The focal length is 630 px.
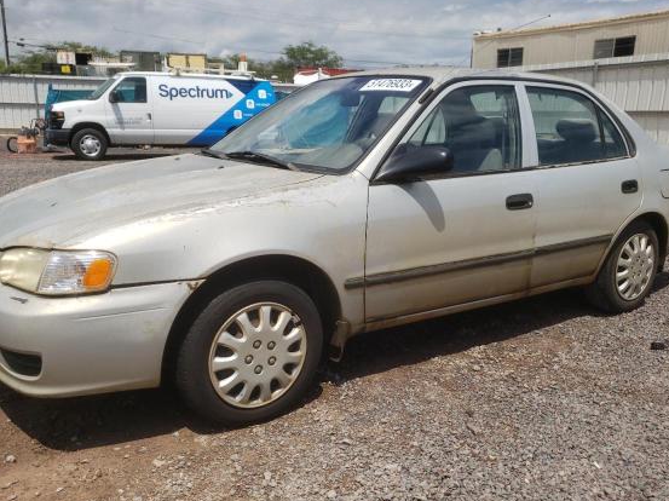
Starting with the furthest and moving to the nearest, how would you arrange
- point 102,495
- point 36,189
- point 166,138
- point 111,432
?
point 166,138 → point 36,189 → point 111,432 → point 102,495

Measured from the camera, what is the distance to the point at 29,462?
2.59 m

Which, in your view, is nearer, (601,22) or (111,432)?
(111,432)

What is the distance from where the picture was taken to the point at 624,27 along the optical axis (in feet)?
66.5

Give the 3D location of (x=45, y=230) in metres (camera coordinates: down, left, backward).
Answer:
(-0.08, 1.20, -2.63)

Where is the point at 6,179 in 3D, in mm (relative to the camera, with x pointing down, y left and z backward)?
(-1200, 5558, -10702)

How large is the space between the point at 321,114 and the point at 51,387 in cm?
211

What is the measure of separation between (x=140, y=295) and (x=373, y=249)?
1139mm

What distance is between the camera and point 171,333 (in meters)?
2.68

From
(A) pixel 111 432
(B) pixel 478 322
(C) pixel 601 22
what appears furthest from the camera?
(C) pixel 601 22

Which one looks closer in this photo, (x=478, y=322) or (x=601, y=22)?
(x=478, y=322)

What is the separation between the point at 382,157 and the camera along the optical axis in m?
3.17

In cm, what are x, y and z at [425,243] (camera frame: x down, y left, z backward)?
(-3, -47, -327)

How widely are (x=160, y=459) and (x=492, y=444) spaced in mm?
1446

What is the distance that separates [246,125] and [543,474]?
277 cm

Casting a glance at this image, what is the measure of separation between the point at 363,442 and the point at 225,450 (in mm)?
605

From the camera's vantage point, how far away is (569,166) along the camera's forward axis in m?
3.94

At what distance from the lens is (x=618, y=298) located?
4417 millimetres

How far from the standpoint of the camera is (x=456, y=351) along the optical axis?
3851 mm

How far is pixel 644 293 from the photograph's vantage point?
15.1 feet

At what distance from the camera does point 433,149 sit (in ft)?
10.3

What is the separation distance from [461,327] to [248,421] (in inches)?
73.3

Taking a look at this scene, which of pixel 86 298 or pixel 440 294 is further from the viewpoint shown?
pixel 440 294
